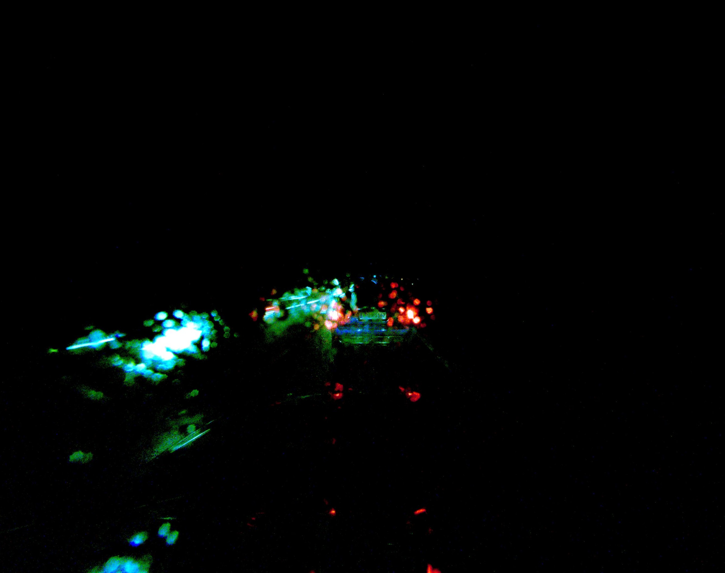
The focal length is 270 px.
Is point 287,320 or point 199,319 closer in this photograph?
point 199,319

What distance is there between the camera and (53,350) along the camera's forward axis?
5.49 metres

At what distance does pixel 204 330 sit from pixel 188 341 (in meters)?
0.32

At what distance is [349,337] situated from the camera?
5.36m

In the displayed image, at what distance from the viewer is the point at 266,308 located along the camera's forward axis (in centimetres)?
781

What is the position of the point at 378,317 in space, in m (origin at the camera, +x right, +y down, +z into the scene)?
(0.22, 0.65, 5.44)

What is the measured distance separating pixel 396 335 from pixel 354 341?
846mm

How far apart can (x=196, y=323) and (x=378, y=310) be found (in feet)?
11.6

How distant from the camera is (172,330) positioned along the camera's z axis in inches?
200

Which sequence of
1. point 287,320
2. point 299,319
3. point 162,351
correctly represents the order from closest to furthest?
point 162,351, point 287,320, point 299,319

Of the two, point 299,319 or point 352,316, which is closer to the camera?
point 352,316

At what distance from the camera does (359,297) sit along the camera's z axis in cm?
542

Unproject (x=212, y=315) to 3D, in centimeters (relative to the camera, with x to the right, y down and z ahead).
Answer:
(-315, 61, 552)

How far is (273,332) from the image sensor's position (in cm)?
826

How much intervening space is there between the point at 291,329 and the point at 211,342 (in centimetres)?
434

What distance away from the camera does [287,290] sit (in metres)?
49.0

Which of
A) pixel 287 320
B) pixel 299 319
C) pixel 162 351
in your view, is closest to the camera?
pixel 162 351

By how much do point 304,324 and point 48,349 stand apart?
6.49 meters

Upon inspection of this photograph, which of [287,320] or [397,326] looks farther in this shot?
[287,320]

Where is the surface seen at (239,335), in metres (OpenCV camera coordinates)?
(-2.81, 1.09, 5.94)

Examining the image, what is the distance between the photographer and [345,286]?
5530 millimetres

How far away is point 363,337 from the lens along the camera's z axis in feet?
17.5

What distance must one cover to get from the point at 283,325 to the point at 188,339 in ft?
16.1
